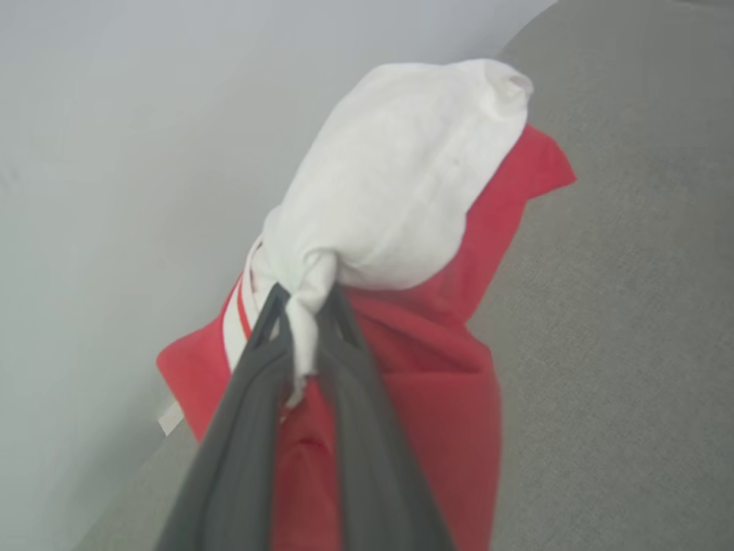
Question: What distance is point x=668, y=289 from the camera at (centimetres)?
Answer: Roughly 36.1 centimetres from the viewpoint.

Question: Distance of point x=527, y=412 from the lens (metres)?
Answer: 0.335 metres or so.

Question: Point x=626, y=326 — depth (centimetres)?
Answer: 35.2 centimetres or so.

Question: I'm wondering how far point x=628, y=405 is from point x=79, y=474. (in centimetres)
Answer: Close to 74.7 centimetres.

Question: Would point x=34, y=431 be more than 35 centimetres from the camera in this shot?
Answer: Yes

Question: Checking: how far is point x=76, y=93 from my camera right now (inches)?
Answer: Somewhere near 11.1 inches.

